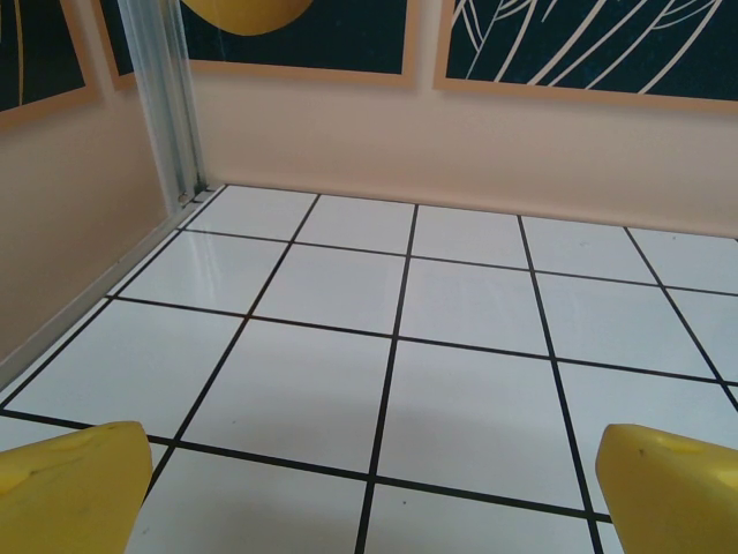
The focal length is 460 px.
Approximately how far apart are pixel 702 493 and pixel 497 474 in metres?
0.167

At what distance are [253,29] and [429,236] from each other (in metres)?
0.261

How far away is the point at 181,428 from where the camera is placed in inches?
9.25

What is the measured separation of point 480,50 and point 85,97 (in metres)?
0.343

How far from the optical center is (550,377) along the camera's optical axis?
0.273 meters

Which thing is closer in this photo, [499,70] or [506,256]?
[506,256]

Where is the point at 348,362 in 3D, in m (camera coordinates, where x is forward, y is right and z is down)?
(0.277, -0.011, 0.050)

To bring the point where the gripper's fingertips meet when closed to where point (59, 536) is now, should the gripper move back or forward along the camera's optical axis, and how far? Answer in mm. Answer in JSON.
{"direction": "back", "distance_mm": 25}

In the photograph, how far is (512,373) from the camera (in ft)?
0.900

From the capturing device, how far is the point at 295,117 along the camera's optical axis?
1.541ft

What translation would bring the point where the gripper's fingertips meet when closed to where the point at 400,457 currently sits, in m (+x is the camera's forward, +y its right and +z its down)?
(0.131, 0.015, 0.054)

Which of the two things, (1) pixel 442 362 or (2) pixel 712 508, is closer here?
(2) pixel 712 508

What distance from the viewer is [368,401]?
0.254 metres

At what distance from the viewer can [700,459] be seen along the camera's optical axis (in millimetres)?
73

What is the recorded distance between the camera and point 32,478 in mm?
68

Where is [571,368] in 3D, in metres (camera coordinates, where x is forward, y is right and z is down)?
(0.280, 0.126, 0.055)

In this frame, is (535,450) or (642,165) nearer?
(535,450)

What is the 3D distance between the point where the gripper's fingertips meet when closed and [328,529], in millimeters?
127

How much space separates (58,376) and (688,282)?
17.78 inches

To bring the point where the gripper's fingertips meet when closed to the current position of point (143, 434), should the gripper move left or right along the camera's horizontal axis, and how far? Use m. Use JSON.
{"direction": "left", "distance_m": 0.047}

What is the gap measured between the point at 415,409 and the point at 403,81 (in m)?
0.321

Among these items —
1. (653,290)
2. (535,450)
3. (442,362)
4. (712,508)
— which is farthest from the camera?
(653,290)

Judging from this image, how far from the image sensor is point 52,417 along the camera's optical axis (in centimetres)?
23.7

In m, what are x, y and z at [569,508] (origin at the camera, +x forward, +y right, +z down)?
(0.206, 0.092, 0.104)

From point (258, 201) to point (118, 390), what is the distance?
248 millimetres

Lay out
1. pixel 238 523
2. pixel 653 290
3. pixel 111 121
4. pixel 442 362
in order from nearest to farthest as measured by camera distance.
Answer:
pixel 238 523 → pixel 442 362 → pixel 653 290 → pixel 111 121

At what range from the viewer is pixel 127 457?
8.6 centimetres
